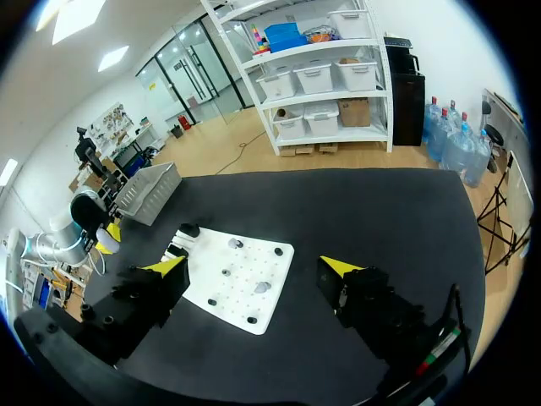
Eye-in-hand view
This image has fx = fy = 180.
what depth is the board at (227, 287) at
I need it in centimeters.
27.6 cm, roughly.
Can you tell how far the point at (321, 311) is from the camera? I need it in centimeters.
20.2 cm.
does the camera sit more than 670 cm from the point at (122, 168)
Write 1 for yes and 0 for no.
0
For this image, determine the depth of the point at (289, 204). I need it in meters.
I'd say 0.357 m.
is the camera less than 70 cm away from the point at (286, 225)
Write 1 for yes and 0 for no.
1
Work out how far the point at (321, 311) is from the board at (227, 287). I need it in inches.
About 6.3 in, straight-line.
